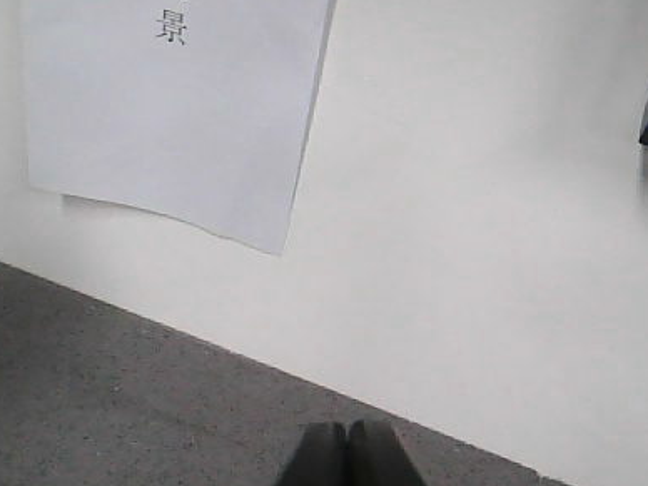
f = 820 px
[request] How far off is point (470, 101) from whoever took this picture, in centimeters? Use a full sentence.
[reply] The camera is separated from point (470, 101) by 52.1 cm.
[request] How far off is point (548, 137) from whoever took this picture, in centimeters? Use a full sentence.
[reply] The camera is separated from point (548, 137) by 51.4 cm.
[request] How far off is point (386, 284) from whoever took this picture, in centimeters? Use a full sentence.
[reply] The camera is separated from point (386, 284) by 61.2 cm.
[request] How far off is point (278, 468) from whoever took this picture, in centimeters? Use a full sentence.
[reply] The camera is separated from point (278, 468) by 60.7 cm.
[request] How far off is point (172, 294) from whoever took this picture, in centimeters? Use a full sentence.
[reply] The camera is separated from point (172, 294) by 69.7 cm.
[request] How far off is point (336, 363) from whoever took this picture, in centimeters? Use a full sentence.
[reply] The camera is separated from point (336, 363) by 66.8 cm.
